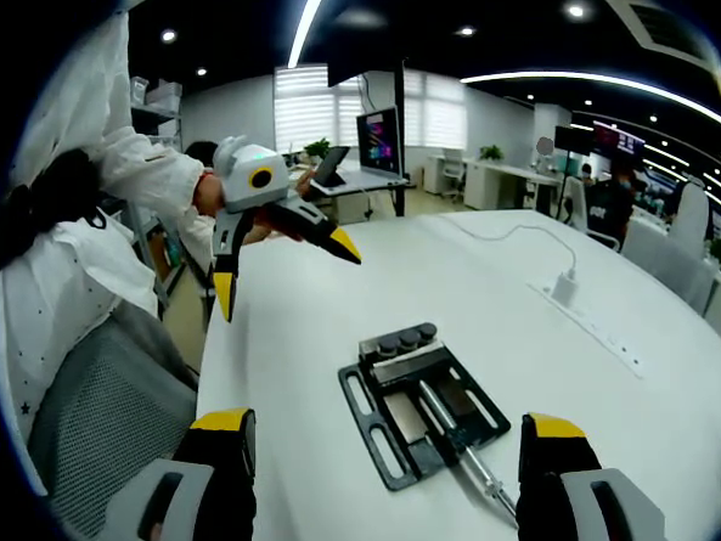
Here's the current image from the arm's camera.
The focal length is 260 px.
the vise at <423, 403> z distance from camera:
0.215 meters
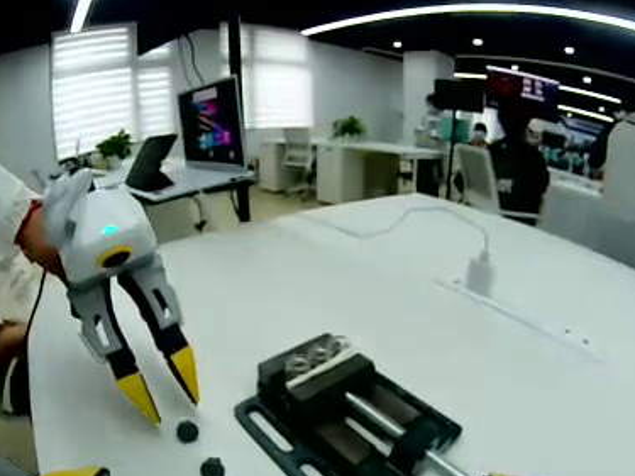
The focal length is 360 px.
the stoppers at <214, 468> z distance from camera:
0.209 meters
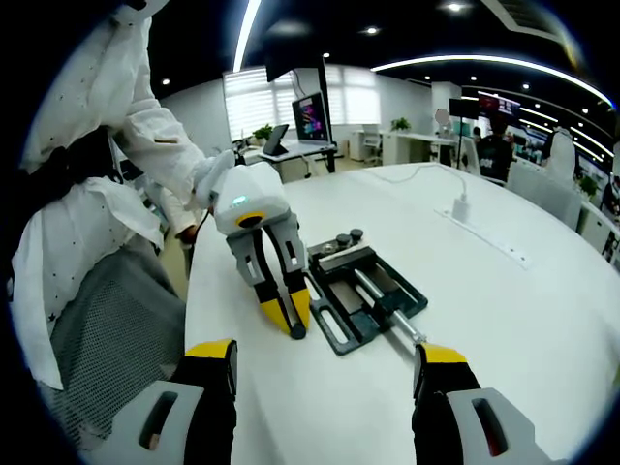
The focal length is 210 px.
the vise at <367, 287> z distance from camera:
0.235 meters
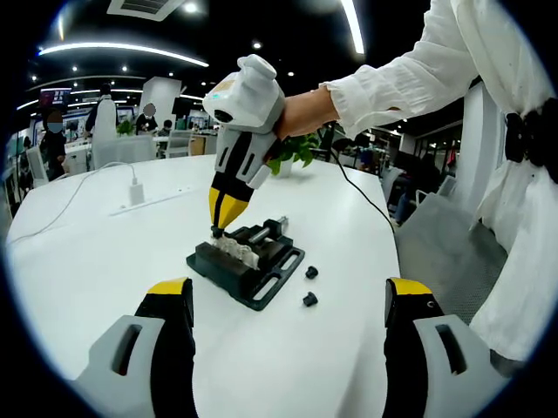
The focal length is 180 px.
the vise at <248, 261> z distance from camera:
0.218 meters
